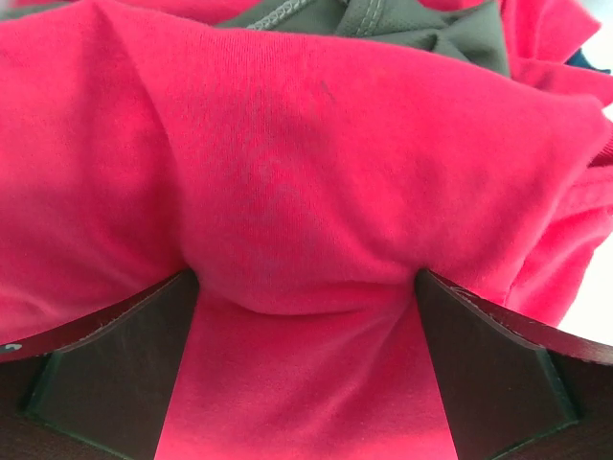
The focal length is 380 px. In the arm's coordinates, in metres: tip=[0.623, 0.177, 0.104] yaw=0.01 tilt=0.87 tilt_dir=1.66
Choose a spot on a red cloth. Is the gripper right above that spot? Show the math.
Red cloth: at (306, 282)
Going straight down, the gripper lands at: (294, 282)
Offset right in the picture ≈ 0.006 m
Offset up in the picture ≈ 0.002 m
Picture right, in the arm's axes = (cos(yaw), sin(yaw)) = (cos(0.01), sin(0.01)) = (1.000, 0.010)
Picture up, in the arm's axes = (-sin(yaw), cos(yaw)) = (-0.010, 1.000)
Move = offset right · picture right + offset up · picture up = 0.006 · (1.000, 0.010) + 0.002 · (-0.010, 1.000) = (0.006, 0.002) m
Goal = tip + move = (0.623, 0.177) + (0.006, 0.002) = (0.629, 0.179) m
Distance to move = √(0.006² + 0.002²) = 0.006 m
Lined up (within 0.02 m)? 0.006 < 0.02, so yes
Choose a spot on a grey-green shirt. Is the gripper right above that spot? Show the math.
Grey-green shirt: at (383, 23)
Going straight down, the gripper lands at: (294, 282)
Offset right in the picture ≈ 0.035 m
Offset up in the picture ≈ 0.100 m
Picture right, in the arm's axes = (cos(yaw), sin(yaw)) = (cos(0.01), sin(0.01)) = (1.000, 0.010)
Picture up, in the arm's axes = (-sin(yaw), cos(yaw)) = (-0.010, 1.000)
Move = offset right · picture right + offset up · picture up = 0.035 · (1.000, 0.010) + 0.100 · (-0.010, 1.000) = (0.034, 0.100) m
Goal = tip + move = (0.623, 0.177) + (0.034, 0.100) = (0.657, 0.277) m
Distance to move = √(0.034² + 0.100²) = 0.106 m
Lined up (within 0.02 m)? 0.106 ≥ 0.02, so no
